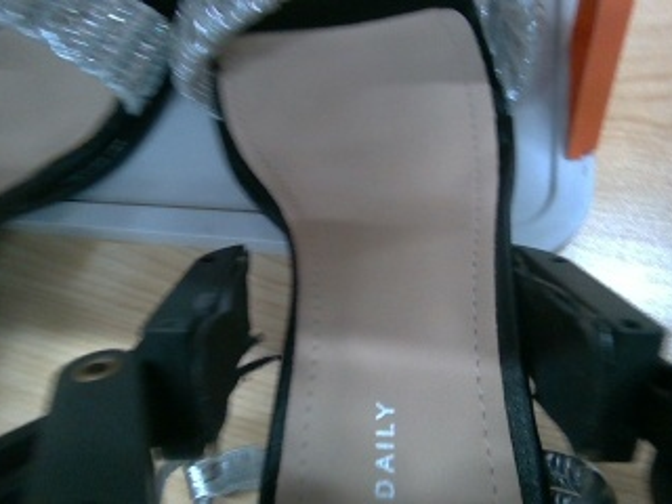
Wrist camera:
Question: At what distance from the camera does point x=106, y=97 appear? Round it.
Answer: It's 0.16 meters away.

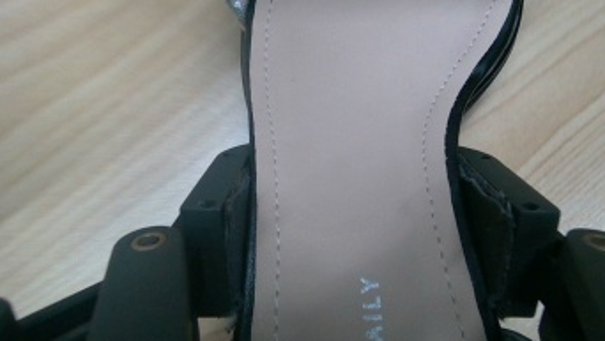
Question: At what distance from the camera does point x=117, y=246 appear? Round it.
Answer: It's 0.07 meters away.

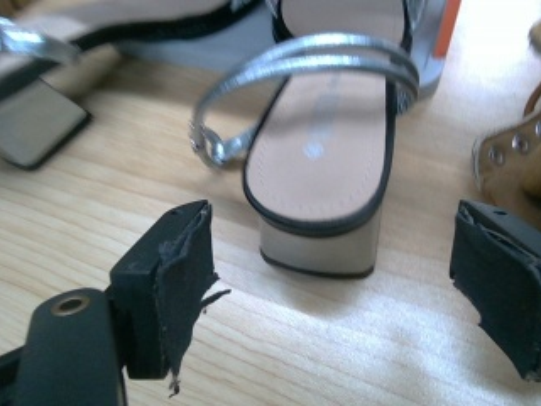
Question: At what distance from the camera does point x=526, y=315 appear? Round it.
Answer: It's 0.07 meters away.

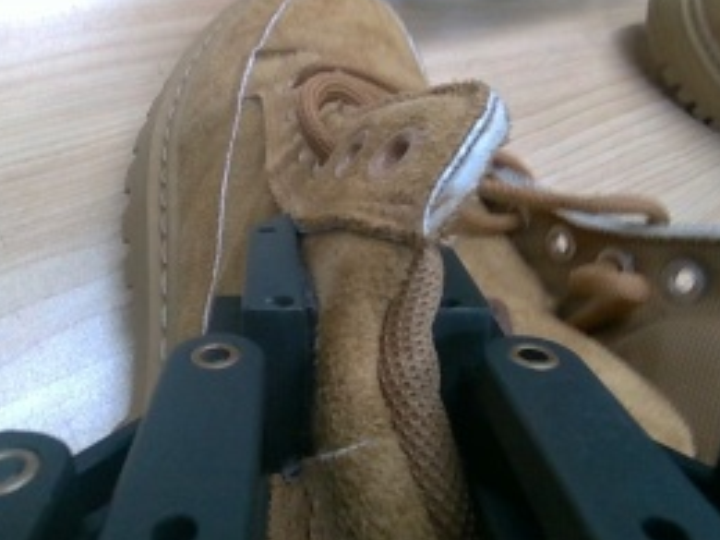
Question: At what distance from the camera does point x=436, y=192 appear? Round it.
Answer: It's 0.10 meters away.

